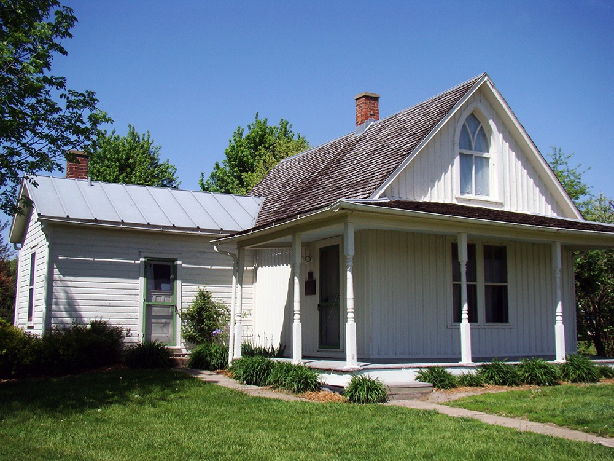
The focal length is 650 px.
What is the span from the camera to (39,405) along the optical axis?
31.8ft

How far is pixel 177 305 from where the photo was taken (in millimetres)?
15594

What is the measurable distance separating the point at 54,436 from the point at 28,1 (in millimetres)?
7440

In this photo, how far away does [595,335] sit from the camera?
18.9 metres

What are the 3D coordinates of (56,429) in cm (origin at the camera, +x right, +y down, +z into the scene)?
(-314, 249, 815)

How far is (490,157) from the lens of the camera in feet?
47.3

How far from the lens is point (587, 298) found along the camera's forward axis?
1886cm

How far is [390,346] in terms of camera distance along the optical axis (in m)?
12.6

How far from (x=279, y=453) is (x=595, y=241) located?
10154mm

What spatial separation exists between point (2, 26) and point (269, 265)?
7.81 meters

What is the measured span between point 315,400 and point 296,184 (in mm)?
7646

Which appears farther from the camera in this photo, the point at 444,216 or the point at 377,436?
the point at 444,216

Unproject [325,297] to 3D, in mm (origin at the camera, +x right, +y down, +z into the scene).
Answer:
(407, 1449, 14156)

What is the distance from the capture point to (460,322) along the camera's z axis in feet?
43.3

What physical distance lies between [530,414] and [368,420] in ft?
7.09

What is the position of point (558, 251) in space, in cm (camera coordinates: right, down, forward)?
(517, 42, 1339)

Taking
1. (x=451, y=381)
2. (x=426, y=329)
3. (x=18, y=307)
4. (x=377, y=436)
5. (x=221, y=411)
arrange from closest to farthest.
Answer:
1. (x=377, y=436)
2. (x=221, y=411)
3. (x=451, y=381)
4. (x=426, y=329)
5. (x=18, y=307)

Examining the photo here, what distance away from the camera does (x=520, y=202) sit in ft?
48.1

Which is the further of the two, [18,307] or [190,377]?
[18,307]

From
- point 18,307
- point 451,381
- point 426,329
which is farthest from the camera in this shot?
point 18,307

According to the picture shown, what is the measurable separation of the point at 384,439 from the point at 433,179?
23.3ft

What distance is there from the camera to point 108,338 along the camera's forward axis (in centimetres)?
1424

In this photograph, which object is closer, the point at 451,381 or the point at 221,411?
the point at 221,411
